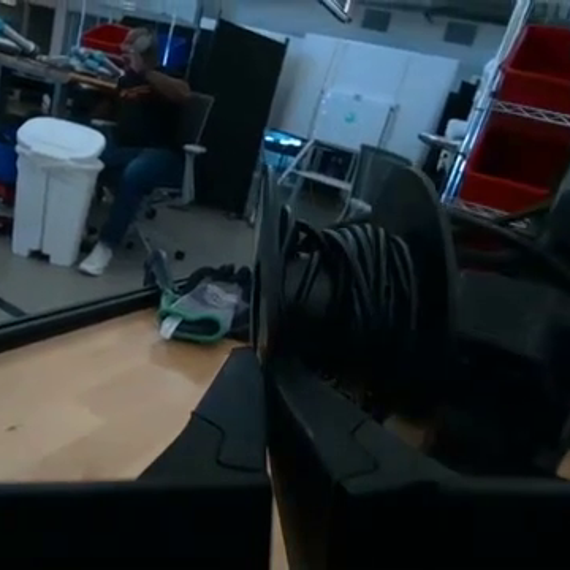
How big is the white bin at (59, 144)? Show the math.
Physical size ≈ 72.9 cm
Edge pixels: (33, 252), (67, 122)
Apparent size = √((67 - 33)² + (252 - 122)²) = 134 px
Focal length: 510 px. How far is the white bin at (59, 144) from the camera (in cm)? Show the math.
Distance from the camera = focal length · physical size / apparent size = 510 · 72.9 / 134 = 277.5 cm
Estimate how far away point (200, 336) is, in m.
0.548
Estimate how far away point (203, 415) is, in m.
0.076
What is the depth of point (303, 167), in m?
4.713
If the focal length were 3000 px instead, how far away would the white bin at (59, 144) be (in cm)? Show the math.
Distance from the camera = focal length · physical size / apparent size = 3000 · 72.9 / 134 = 1632.1 cm
